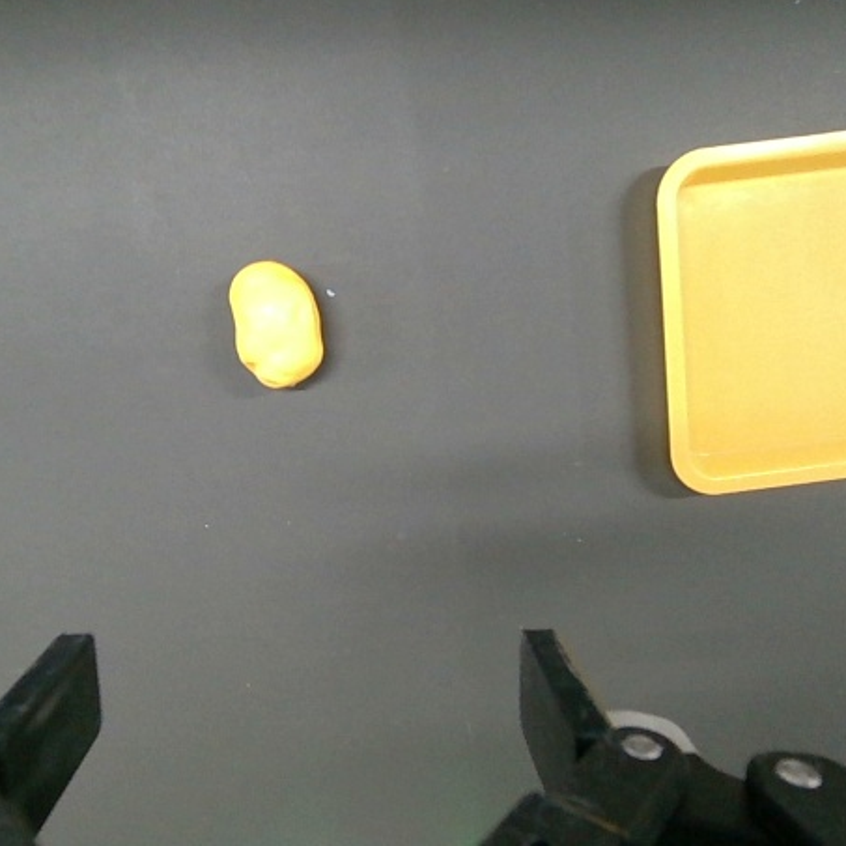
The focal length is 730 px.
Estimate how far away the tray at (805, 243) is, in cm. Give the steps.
True span ≈ 26.1 cm
Edges: (801, 136), (819, 480)
Span in pixels = sqrt((819 - 801)^2 + (480 - 136)^2) = 344 px
Distance = focal length * true span / span in pixels = 730 * 26.1 / 344 = 55.4 cm
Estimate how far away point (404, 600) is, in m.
0.605
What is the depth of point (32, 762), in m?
0.121
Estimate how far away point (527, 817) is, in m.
0.084
